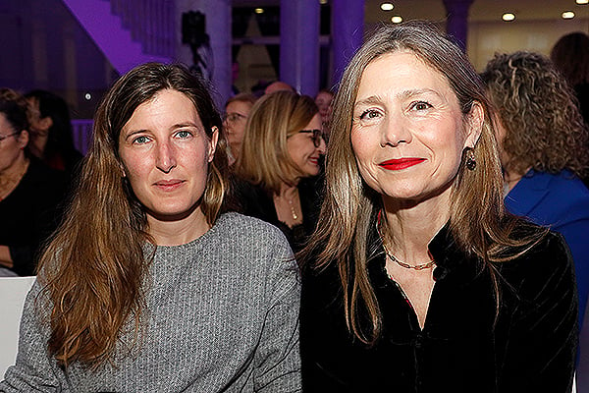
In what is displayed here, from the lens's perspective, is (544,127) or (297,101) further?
(297,101)

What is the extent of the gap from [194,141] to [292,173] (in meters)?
1.61

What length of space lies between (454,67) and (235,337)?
2.83 ft

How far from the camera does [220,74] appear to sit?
6.95 metres

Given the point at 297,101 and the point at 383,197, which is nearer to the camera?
the point at 383,197

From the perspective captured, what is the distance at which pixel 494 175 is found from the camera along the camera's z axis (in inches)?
63.7

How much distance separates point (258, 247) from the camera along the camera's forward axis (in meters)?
1.87

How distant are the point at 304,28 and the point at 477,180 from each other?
760 centimetres

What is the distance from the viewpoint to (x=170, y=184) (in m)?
1.76

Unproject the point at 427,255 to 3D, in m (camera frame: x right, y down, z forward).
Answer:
(0.32, 0.14, 1.66)

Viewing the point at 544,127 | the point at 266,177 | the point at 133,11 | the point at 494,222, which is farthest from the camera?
the point at 133,11

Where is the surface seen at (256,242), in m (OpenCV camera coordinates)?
(-0.10, 0.13, 1.88)

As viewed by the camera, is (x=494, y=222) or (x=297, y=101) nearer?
(x=494, y=222)

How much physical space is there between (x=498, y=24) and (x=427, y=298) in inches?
536

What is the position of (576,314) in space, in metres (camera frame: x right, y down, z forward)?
(0.64, 0.27, 1.53)

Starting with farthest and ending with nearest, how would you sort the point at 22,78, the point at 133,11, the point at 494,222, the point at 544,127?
the point at 22,78
the point at 133,11
the point at 544,127
the point at 494,222

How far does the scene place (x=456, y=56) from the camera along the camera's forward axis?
1.55 meters

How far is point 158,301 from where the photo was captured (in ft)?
5.78

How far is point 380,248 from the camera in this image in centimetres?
170

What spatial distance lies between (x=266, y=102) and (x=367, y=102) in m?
1.92

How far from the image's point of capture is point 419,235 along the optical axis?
5.39ft

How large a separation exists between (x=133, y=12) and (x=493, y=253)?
19.7 feet

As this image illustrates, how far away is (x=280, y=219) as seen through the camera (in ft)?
11.1
